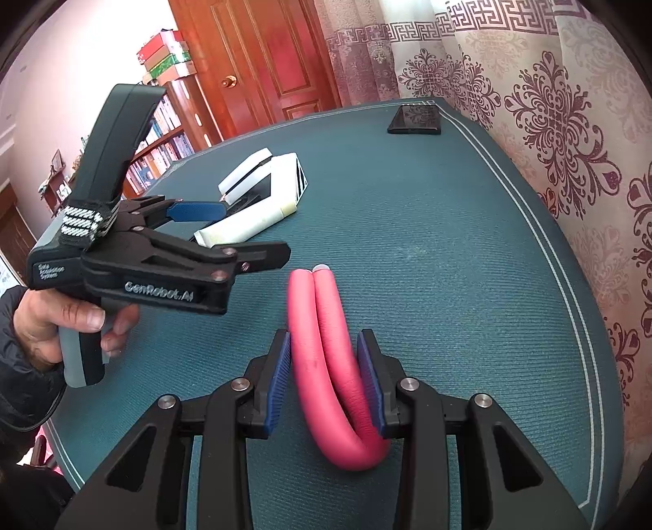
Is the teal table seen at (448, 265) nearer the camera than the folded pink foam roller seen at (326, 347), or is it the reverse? The folded pink foam roller.
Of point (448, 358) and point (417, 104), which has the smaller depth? Point (448, 358).
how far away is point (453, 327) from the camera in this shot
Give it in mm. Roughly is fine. Roughly 123 millimetres.
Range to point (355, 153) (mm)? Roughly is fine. Roughly 290 millimetres.
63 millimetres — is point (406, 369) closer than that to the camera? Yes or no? No.
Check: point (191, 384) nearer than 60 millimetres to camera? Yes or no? No.
